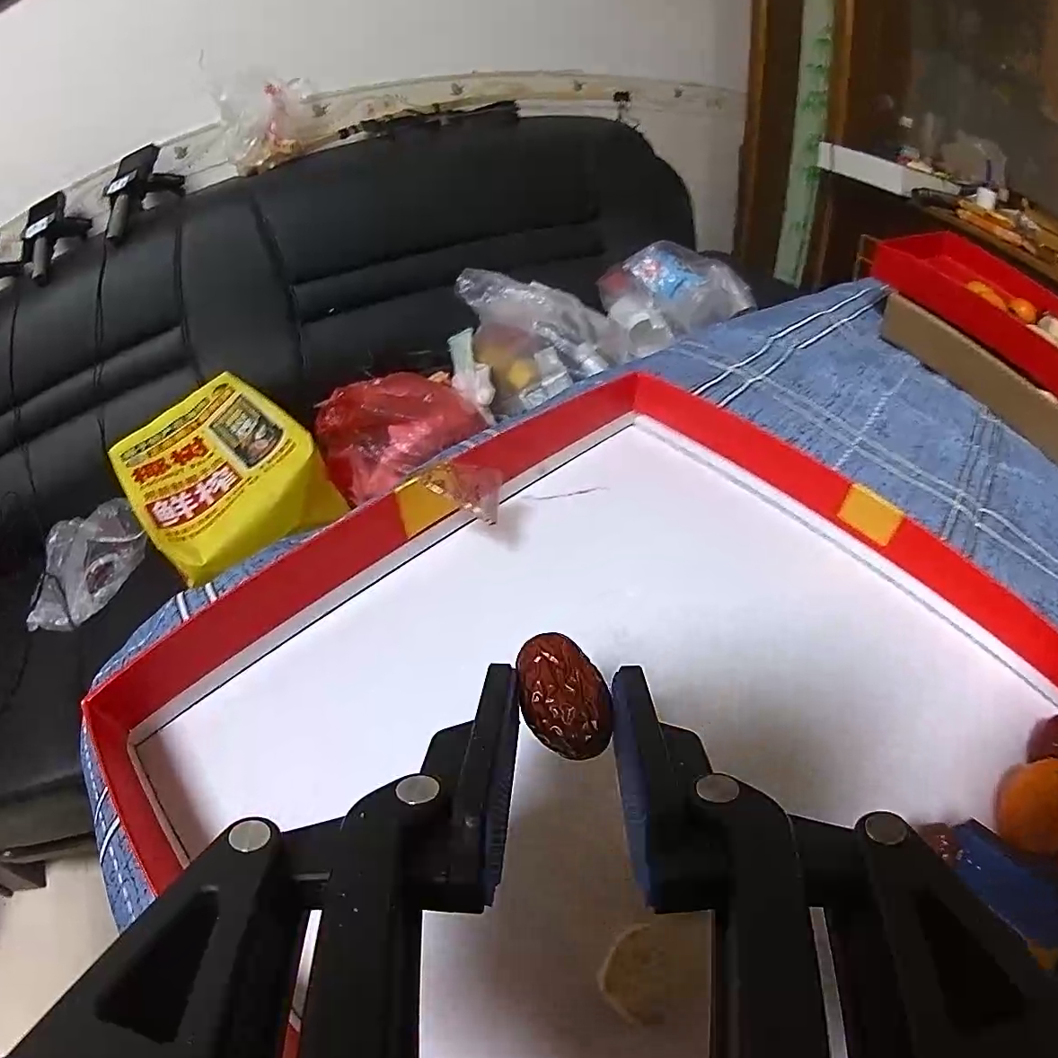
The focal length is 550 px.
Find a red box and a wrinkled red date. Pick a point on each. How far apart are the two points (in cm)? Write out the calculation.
Red box: pixel (936, 285), depth ≈ 32.9 cm
Wrinkled red date: pixel (567, 710), depth ≈ 11.4 cm
Difference in the image plane ≈ 38.9 cm
Depth difference = 32.9 - 11.4 = 21.5 cm
Total distance = sqrt(difference in the image plane^2 + depth difference^2) = sqrt(38.9^2 + 21.5^2) = 44.4 cm
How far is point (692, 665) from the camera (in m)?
0.171
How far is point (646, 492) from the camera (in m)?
0.227
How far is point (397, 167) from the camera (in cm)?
80.8
